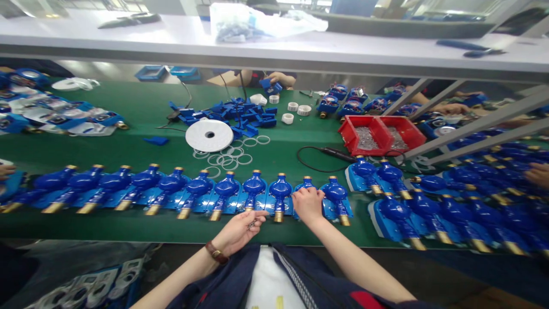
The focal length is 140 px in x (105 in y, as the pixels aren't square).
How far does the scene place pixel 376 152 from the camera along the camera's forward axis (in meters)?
0.62

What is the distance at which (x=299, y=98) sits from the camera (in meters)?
1.02

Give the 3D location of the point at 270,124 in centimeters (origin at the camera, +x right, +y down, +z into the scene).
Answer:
(-3.6, -23.5, 76.0)

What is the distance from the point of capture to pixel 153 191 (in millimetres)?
463

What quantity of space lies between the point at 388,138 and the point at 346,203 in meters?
0.44

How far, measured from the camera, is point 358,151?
2.056 feet

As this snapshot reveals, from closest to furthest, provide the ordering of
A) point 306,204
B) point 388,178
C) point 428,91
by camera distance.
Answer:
point 306,204 < point 388,178 < point 428,91

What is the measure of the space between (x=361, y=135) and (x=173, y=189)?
0.85 m

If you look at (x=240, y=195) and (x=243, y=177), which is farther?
(x=243, y=177)

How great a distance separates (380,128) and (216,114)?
2.728ft

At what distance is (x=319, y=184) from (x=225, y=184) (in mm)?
363

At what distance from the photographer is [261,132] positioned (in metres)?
0.76

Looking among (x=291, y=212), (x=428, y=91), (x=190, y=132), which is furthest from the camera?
(x=428, y=91)

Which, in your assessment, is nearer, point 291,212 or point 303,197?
point 303,197

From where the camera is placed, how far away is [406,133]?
2.235ft

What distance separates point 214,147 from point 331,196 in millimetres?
543

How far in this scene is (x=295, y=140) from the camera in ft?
2.31

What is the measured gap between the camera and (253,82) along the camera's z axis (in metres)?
1.02

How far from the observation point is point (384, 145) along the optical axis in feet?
2.06

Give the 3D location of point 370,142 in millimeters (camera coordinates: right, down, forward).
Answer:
(451, -87, 664)

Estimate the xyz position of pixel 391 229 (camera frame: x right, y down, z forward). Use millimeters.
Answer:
(348, 301, 419)

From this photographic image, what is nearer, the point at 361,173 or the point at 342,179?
the point at 361,173

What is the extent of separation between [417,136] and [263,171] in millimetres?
740
